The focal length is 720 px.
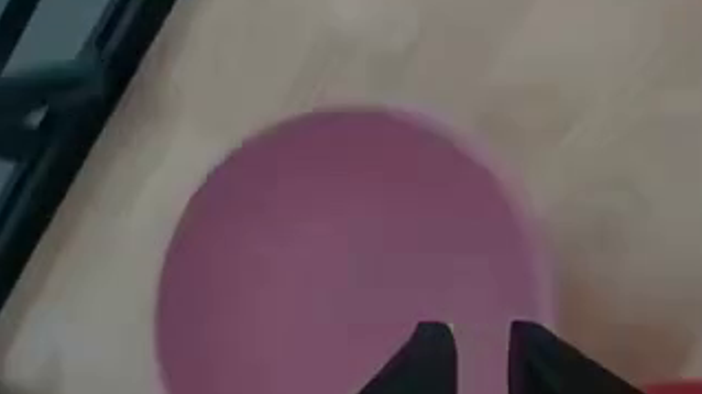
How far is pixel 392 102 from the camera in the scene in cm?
33.2

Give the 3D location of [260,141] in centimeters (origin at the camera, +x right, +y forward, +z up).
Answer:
(-3.3, 27.6, 2.0)

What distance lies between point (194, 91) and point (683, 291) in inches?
9.94

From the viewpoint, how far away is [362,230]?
0.297 metres

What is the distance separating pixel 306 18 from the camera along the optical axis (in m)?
0.357

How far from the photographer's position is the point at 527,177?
11.88 inches

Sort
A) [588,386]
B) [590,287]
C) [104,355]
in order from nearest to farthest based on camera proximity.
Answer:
[588,386] → [590,287] → [104,355]

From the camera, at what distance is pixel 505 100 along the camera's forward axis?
31.1 centimetres

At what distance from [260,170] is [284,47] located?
99mm

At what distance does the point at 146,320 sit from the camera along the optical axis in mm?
365

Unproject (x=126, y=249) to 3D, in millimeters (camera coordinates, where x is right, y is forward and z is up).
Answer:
(-113, 376, -28)

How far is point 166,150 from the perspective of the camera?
37.6 cm

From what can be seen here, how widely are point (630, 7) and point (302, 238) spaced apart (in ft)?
0.558

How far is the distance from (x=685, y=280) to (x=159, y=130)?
26.4 cm

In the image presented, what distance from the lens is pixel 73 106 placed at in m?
0.379

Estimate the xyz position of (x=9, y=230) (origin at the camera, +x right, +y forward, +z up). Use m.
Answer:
(-0.177, 0.391, -0.018)

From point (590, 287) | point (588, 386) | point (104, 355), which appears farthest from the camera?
point (104, 355)

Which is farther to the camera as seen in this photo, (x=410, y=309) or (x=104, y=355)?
(x=104, y=355)

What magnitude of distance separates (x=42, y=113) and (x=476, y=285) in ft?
0.798

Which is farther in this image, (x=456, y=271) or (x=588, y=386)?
(x=456, y=271)

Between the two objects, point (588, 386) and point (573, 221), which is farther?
point (573, 221)

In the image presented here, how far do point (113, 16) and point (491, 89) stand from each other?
199 millimetres

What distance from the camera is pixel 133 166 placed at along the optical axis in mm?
383
